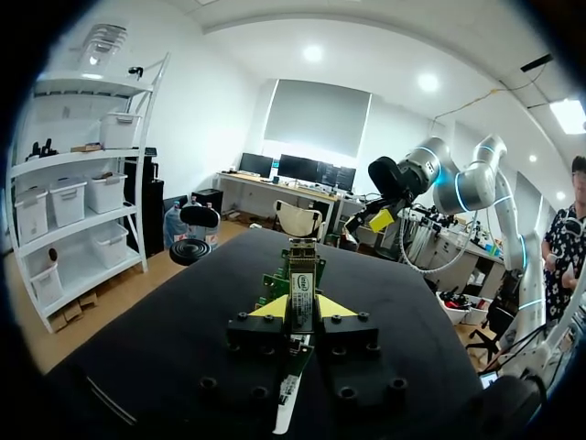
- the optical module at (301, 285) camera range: 11 cm
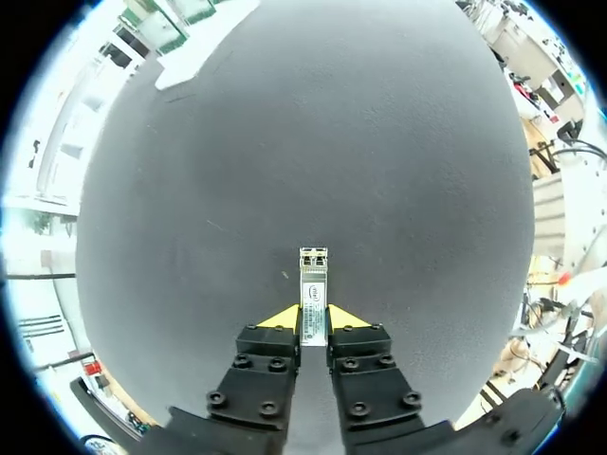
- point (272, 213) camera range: 12 cm
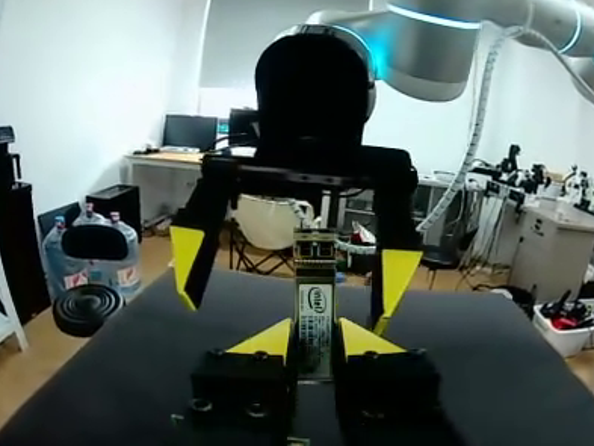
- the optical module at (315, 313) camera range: 11 cm
